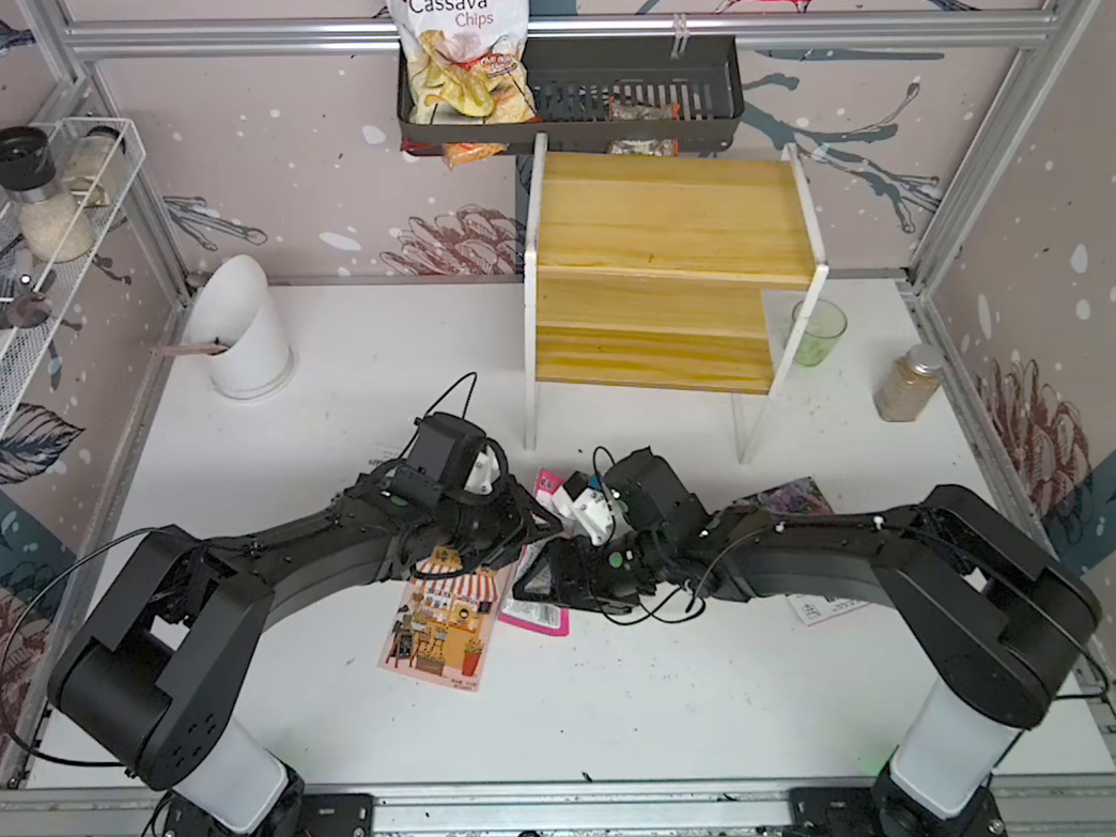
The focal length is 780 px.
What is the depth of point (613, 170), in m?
0.904
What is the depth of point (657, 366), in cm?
92.3
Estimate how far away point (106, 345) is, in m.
1.108
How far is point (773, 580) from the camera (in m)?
0.636
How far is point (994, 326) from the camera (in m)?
1.108
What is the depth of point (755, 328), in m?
0.959
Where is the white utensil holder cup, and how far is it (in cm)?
(231, 303), 106.0 cm
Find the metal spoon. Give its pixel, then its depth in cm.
(29, 310), 71.9 cm
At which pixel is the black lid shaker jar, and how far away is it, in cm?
(51, 217), 79.3 cm
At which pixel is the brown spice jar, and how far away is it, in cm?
(910, 384), 99.9 cm
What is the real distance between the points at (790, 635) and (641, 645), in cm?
16.9
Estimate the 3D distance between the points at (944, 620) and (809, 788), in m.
0.401
